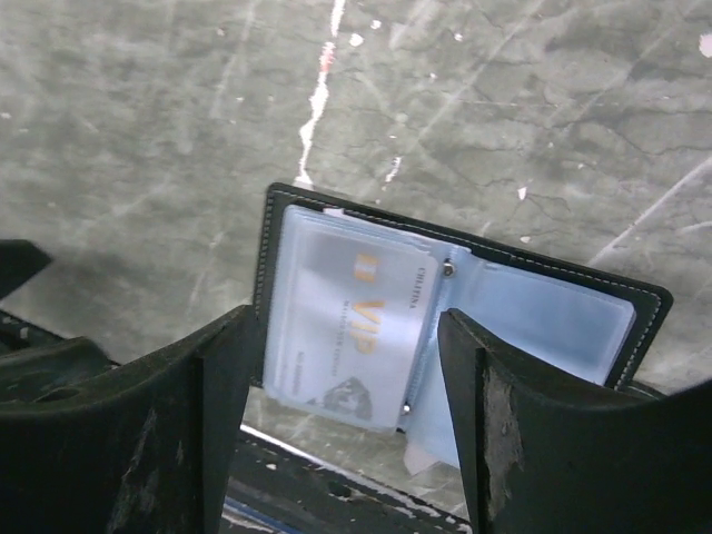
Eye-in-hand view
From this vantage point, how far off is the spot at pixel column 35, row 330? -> I'd estimate 25.5 cm.
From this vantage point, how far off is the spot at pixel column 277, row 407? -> I'd estimate 22.8 cm.
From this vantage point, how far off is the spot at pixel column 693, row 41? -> I'd estimate 13.2 cm.
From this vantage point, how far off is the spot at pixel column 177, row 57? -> I'd estimate 17.5 cm.
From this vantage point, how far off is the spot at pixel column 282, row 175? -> I'd estimate 18.1 cm.
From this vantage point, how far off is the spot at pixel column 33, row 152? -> I'd estimate 21.0 cm.
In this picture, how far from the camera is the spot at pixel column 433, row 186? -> I'd estimate 16.7 cm.
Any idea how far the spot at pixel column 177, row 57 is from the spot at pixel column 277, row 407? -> Somewhere around 17.0 cm.
